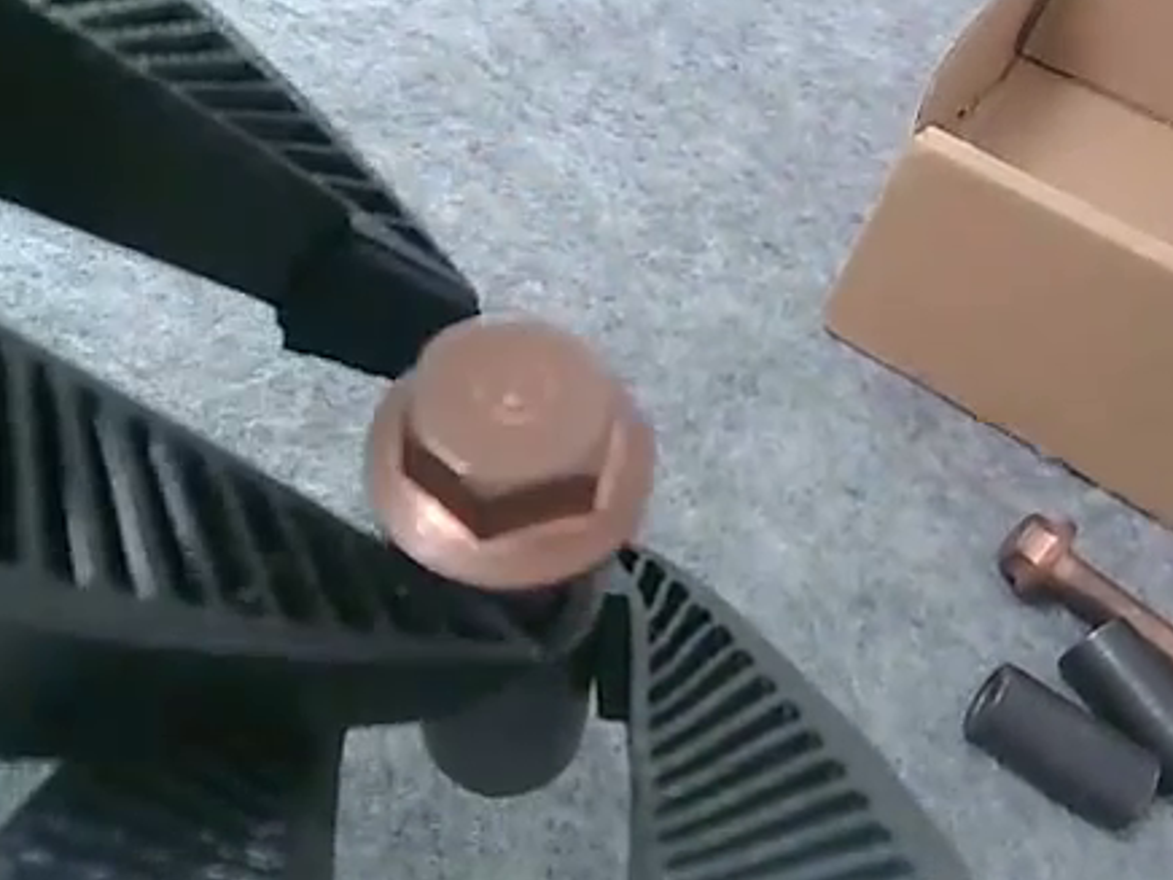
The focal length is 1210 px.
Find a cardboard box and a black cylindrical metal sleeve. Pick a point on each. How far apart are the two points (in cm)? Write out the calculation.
Cardboard box: pixel (1171, 100), depth ~ 42.6 cm
Black cylindrical metal sleeve: pixel (1020, 725), depth ~ 24.4 cm
Offset in the image plane ~ 20.0 cm
Depth offset = 42.6 - 24.4 = 18.2 cm
Straight-line distance = sqrt(offset in the image plane**2 + depth offset**2) = sqrt(20.0**2 + 18.2**2) = 27.0 cm
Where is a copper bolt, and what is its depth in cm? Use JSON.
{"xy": [1039, 563], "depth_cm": 27.3}
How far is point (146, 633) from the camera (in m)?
0.073
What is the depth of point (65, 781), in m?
0.086
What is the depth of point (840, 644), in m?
0.265
